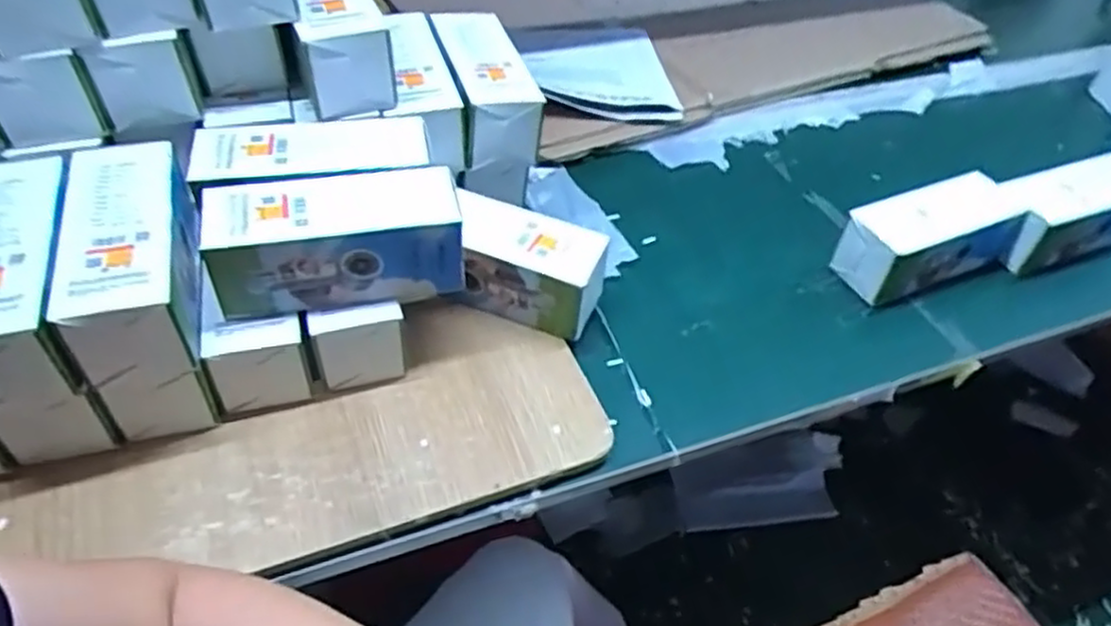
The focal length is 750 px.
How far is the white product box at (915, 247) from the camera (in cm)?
76.7
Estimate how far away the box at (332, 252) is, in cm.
56.3
